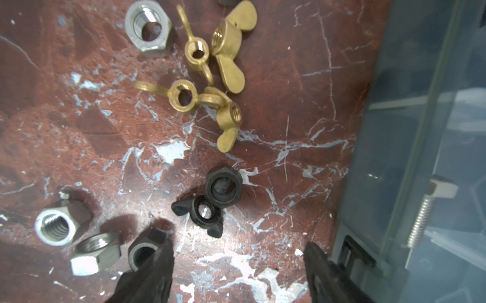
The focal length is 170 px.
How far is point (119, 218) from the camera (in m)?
0.12
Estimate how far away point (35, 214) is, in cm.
11.7
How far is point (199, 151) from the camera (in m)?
0.12
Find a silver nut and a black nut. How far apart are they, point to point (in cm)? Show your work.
Silver nut: pixel (59, 234), depth ≈ 11.2 cm
Black nut: pixel (223, 179), depth ≈ 11.6 cm
Gap across the image ≈ 11.1 cm
Depth gap = 11.6 - 11.2 = 0.4 cm
Straight-line distance = √(gap across the image² + depth gap²) = √(11.1² + 0.4²) = 11.1 cm
